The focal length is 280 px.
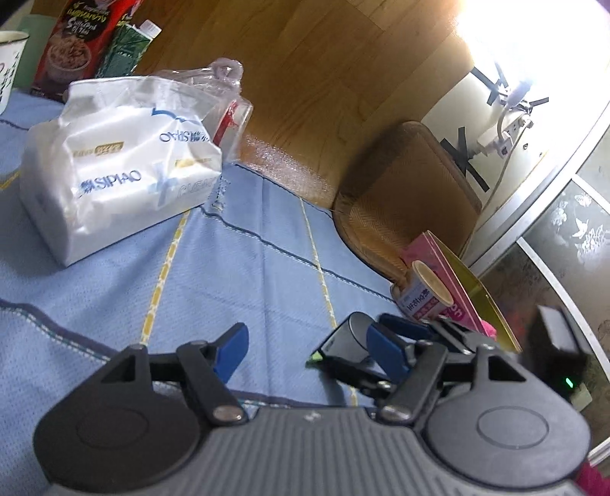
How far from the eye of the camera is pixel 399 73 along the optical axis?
0.400m

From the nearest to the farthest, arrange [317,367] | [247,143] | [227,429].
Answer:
[227,429] → [317,367] → [247,143]

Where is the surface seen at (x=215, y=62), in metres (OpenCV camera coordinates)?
(-0.136, -0.282, 0.314)

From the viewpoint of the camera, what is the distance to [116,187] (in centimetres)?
13.3

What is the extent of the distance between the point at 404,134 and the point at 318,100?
17.4 cm

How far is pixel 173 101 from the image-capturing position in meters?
0.169

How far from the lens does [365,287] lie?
0.357 meters

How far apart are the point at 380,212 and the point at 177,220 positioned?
419mm

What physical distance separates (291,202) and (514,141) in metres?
0.549

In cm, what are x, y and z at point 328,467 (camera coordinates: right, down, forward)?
(0.3, 4.0, 4.4)

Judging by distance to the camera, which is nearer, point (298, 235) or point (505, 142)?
point (298, 235)

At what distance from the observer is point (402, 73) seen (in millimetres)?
400

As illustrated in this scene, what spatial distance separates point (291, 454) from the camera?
1.86 inches

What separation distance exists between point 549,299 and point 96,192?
87.8 cm

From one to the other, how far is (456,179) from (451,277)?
0.264m

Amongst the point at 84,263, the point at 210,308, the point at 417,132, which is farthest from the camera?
the point at 417,132

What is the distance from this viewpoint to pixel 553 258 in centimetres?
56.5

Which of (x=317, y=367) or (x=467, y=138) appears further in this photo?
(x=467, y=138)

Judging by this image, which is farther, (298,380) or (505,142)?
(505,142)

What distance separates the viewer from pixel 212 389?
0.070 meters

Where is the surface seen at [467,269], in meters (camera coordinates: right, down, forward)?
(0.393, 0.023, 0.633)

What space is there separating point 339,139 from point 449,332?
38.2 cm

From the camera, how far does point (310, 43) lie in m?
0.347
